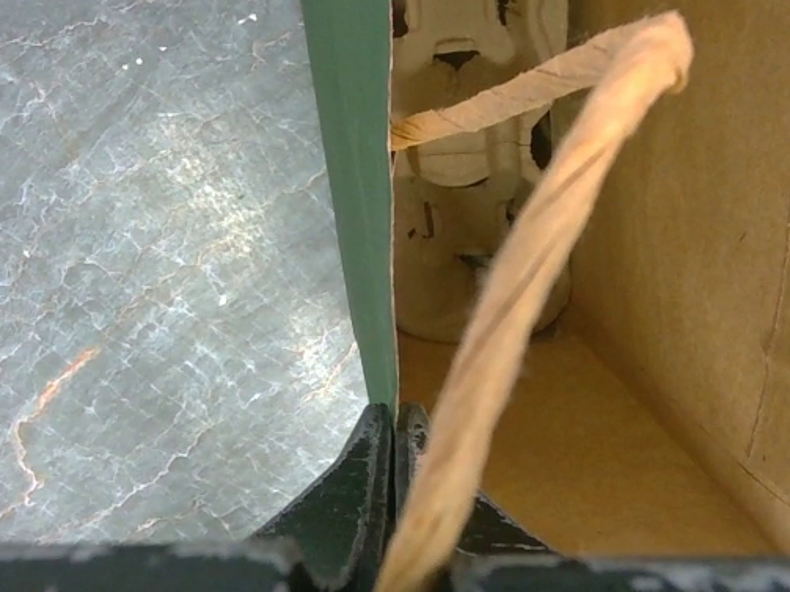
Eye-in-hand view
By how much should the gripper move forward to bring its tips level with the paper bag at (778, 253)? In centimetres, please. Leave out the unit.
5.8

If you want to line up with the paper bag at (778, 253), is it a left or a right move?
right

